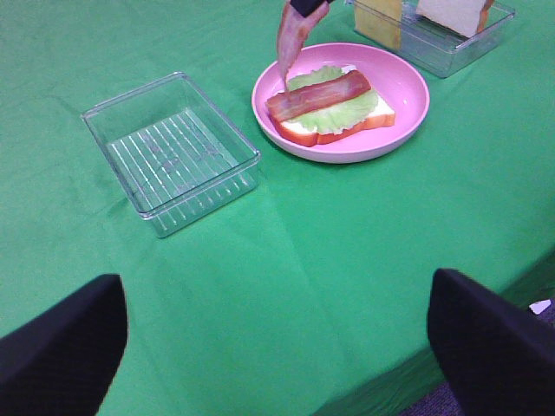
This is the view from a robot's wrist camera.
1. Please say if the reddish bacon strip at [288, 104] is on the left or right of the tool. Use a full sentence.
From the hand's current position, the reddish bacon strip at [288, 104] is to the right.
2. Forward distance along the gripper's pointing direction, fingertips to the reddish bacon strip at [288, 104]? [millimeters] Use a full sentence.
In the pointing direction, the distance still to close between the jaws and the reddish bacon strip at [288, 104] is 413 millimetres.
